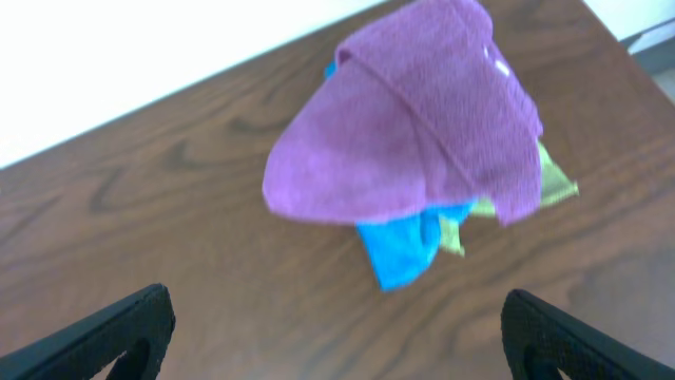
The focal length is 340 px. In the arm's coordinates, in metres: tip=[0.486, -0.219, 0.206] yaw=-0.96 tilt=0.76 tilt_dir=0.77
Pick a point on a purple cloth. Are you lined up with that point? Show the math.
Purple cloth: at (413, 132)
Spot straight below the gripper: (369, 306)
Offset right in the picture ≈ 0.039 m
Offset up in the picture ≈ 0.124 m
Picture right, in the arm's axes = (cos(yaw), sin(yaw)) = (cos(-0.96), sin(-0.96)) = (0.574, -0.819)
Picture up, in the arm's axes = (-sin(yaw), cos(yaw)) = (0.819, 0.574)
Move = offset right × picture right + offset up × picture up = 0.039 × (0.574, -0.819) + 0.124 × (0.819, 0.574) = (0.124, 0.039) m
New position = tip + move = (0.486, -0.219) + (0.124, 0.039) = (0.610, -0.180) m
Distance to move = √(0.124² + 0.039²) = 0.130 m
Lined up (within 0.02 m)? 0.130 ≥ 0.02, so no
